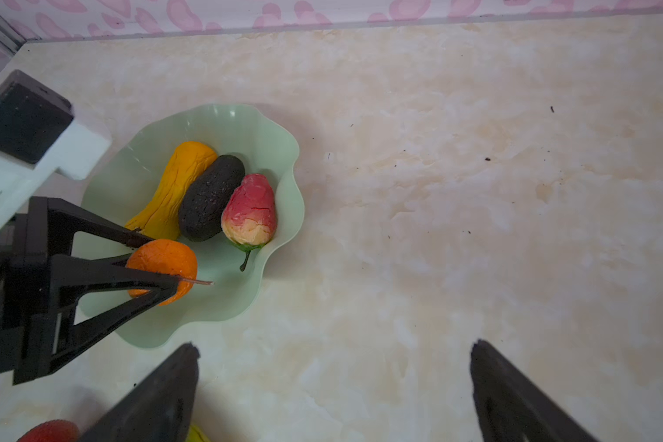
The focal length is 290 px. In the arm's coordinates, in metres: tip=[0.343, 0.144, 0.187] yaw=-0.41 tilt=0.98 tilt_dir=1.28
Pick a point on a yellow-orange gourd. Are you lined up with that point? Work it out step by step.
Yellow-orange gourd: at (157, 220)
Where the gripper would land if lowered vertically: (364, 362)
Offset right in the picture ≈ -0.194 m
Offset up in the picture ≈ 0.116 m
Picture right, in the arm's axes = (cos(yaw), sin(yaw)) = (cos(-0.41), sin(-0.41)) = (0.917, -0.399)
Picture up, in the arm's axes = (-sin(yaw), cos(yaw)) = (0.399, 0.917)
Move = offset right × picture right + offset up × picture up = -0.194 × (0.917, -0.399) + 0.116 × (0.399, 0.917) = (-0.132, 0.184) m
Goal = tip + move = (0.343, 0.144) + (-0.132, 0.184) = (0.211, 0.328) m
Distance to move = √((-0.132)² + 0.184²) = 0.226 m
Lined up (within 0.02 m)? 0.226 ≥ 0.02, so no
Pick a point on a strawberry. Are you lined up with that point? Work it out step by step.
Strawberry: at (52, 435)
Where the gripper would land if lowered vertically: (364, 362)
Offset right in the picture ≈ -0.247 m
Offset up in the picture ≈ -0.046 m
Picture right, in the arm's axes = (cos(yaw), sin(yaw)) = (cos(-0.41), sin(-0.41)) = (0.917, -0.399)
Picture up, in the arm's axes = (-sin(yaw), cos(yaw)) = (0.399, 0.917)
Move = offset right × picture right + offset up × picture up = -0.247 × (0.917, -0.399) + (-0.046) × (0.399, 0.917) = (-0.245, 0.056) m
Goal = tip + move = (0.343, 0.144) + (-0.245, 0.056) = (0.098, 0.200) m
Distance to move = √((-0.245)² + 0.056²) = 0.251 m
Lined up (within 0.02 m)? 0.251 ≥ 0.02, so no
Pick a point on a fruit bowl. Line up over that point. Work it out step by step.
Fruit bowl: at (230, 127)
Where the gripper would land if lowered vertically: (364, 362)
Offset right in the picture ≈ -0.133 m
Offset up in the picture ≈ 0.215 m
Picture right, in the arm's axes = (cos(yaw), sin(yaw)) = (cos(-0.41), sin(-0.41)) = (0.917, -0.399)
Picture up, in the arm's axes = (-sin(yaw), cos(yaw)) = (0.399, 0.917)
Move = offset right × picture right + offset up × picture up = -0.133 × (0.917, -0.399) + 0.215 × (0.399, 0.917) = (-0.036, 0.250) m
Goal = tip + move = (0.343, 0.144) + (-0.036, 0.250) = (0.307, 0.394) m
Distance to move = √((-0.036)² + 0.250²) = 0.253 m
Lined up already (within 0.02 m)? 0.253 ≥ 0.02, so no
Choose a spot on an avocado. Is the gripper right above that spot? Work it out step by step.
Avocado: at (212, 187)
Where the gripper would land if lowered vertically: (364, 362)
Offset right in the picture ≈ -0.138 m
Offset up in the picture ≈ 0.143 m
Picture right, in the arm's axes = (cos(yaw), sin(yaw)) = (cos(-0.41), sin(-0.41)) = (0.917, -0.399)
Picture up, in the arm's axes = (-sin(yaw), cos(yaw)) = (0.399, 0.917)
Move = offset right × picture right + offset up × picture up = -0.138 × (0.917, -0.399) + 0.143 × (0.399, 0.917) = (-0.069, 0.186) m
Goal = tip + move = (0.343, 0.144) + (-0.069, 0.186) = (0.274, 0.330) m
Distance to move = √((-0.069)² + 0.186²) = 0.198 m
Lined up (within 0.02 m)? 0.198 ≥ 0.02, so no
